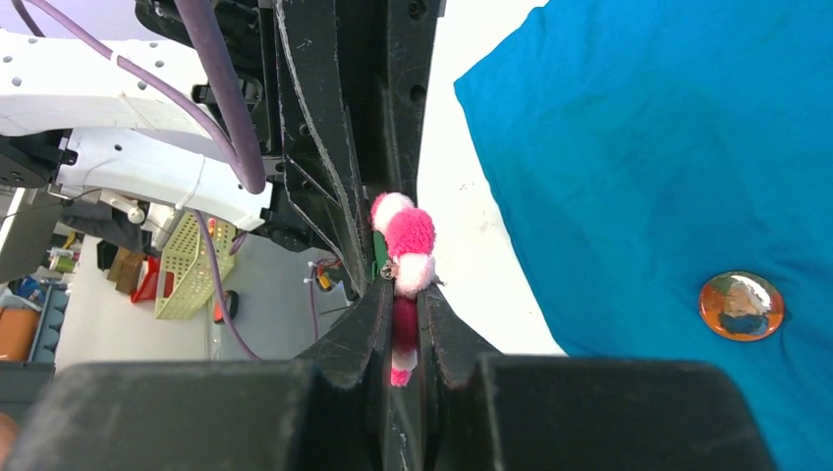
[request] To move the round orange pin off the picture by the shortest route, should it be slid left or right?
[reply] Right.
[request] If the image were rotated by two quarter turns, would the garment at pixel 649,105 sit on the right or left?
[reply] Left.
